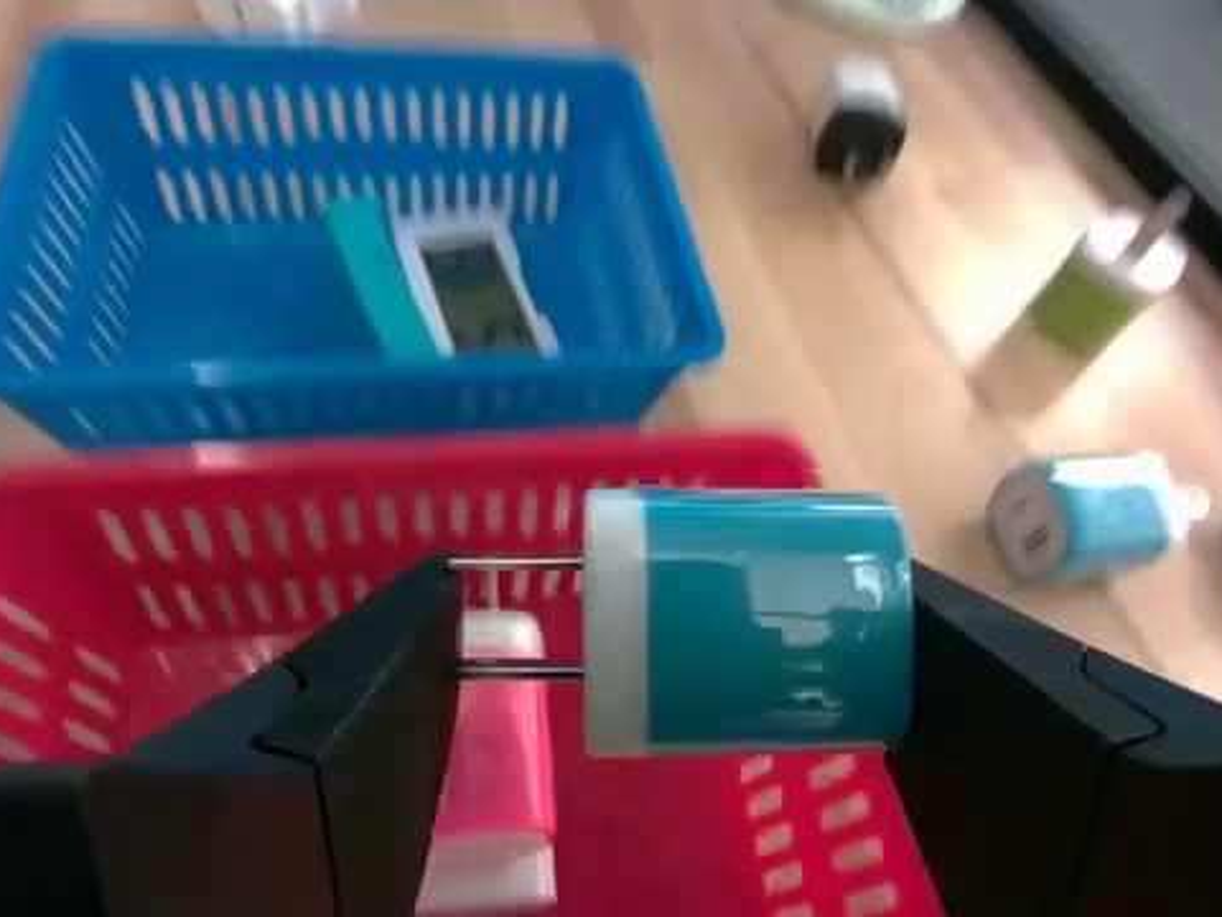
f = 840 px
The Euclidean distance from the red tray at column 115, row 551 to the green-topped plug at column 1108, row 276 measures 282 millimetres.
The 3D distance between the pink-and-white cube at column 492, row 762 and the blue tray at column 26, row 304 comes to 138 millimetres.
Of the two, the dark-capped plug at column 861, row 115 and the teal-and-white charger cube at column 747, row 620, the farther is the dark-capped plug.
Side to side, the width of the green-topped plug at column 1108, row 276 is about 29 millimetres.
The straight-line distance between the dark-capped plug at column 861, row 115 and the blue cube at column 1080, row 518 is 163 millimetres.
